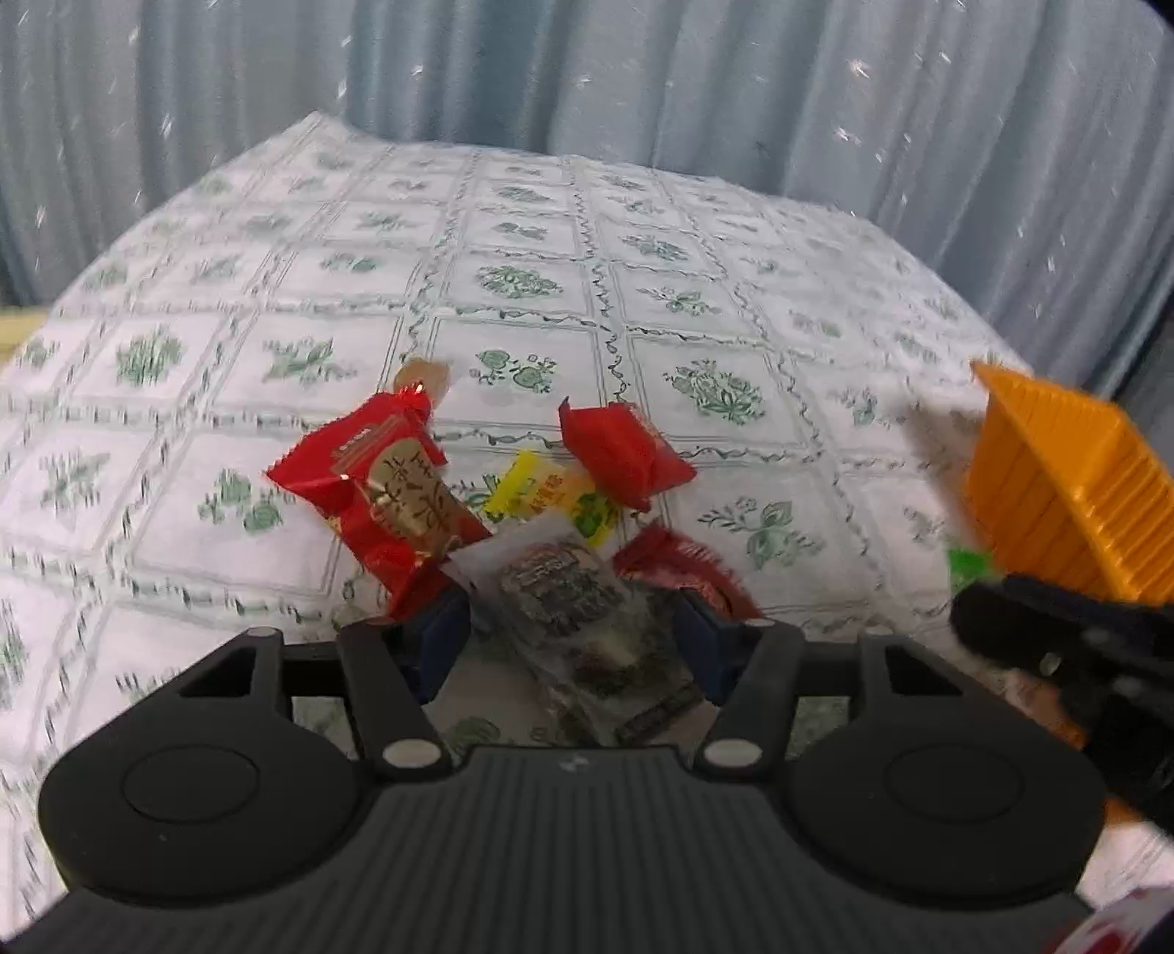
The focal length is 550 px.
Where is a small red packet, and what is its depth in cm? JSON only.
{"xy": [625, 455], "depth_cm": 18.8}
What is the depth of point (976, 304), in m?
0.745
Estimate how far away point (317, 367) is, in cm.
23.9
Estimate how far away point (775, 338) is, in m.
0.323
